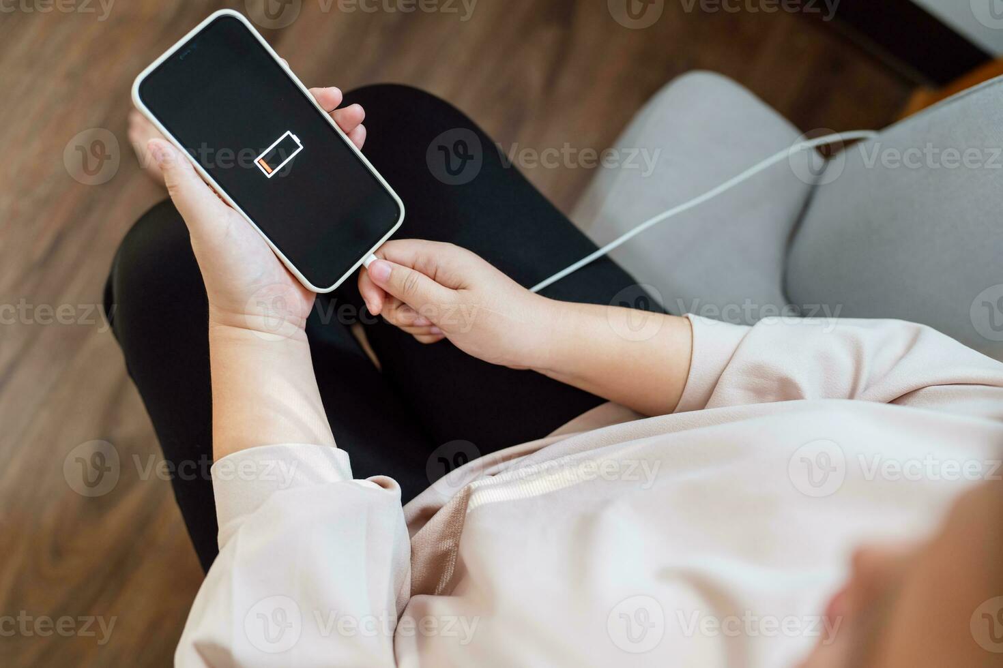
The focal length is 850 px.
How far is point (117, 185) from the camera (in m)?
0.70
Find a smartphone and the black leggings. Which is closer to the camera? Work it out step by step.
Smartphone: pixel (269, 149), depth ≈ 44.4 cm
Black leggings: pixel (413, 373), depth ≈ 51.3 cm
Depths: 44.4 < 51.3
Closer: smartphone
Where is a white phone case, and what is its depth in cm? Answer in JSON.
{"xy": [221, 189], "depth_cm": 43.0}
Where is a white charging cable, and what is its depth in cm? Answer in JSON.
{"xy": [704, 196], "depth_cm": 55.4}
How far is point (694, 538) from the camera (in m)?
0.38
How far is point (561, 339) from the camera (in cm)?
45.9
